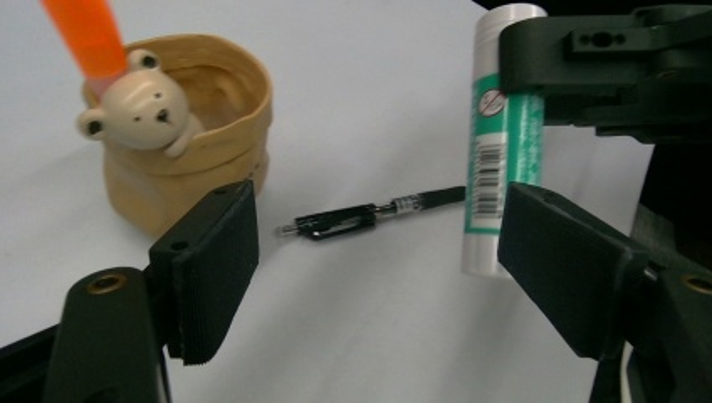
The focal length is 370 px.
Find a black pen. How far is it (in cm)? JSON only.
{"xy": [323, 225], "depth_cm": 21.8}
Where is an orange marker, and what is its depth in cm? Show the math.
Position in the image: (93, 20)
Edges: (69, 50), (115, 23)
Size in pixels = √((115 − 69)² + (50 − 23)²) = 53 px
True size ≈ 1.8 cm
Depth = focal length × true size ÷ size in pixels = 370 × 1.8 ÷ 53 = 12.6 cm
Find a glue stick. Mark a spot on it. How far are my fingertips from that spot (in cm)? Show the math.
Where the fingertips would meet: pixel (386, 225), depth ≈ 11.4 cm
Glue stick: pixel (507, 113), depth ≈ 12.5 cm
Ahead = object depth − fingertip depth = 12.5 − 11.4 = 1.1 cm
Right of the fingertips ≈ 4.3 cm
Down from the fingertips ≈ -3.8 cm
Straight-line distance = √(ahead² + right² + down²) = √(1.1² + 4.3² + (-3.8)²) = 5.8 cm
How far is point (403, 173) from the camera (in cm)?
26.6
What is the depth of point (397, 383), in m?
0.186
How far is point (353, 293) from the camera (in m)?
0.207
